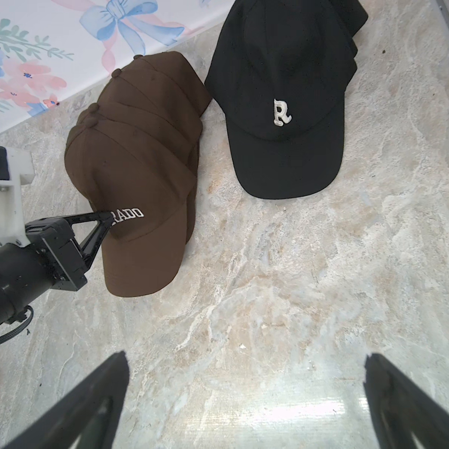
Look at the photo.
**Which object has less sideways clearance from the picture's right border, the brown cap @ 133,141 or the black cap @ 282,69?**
the black cap

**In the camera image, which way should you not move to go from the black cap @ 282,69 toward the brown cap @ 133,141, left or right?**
right

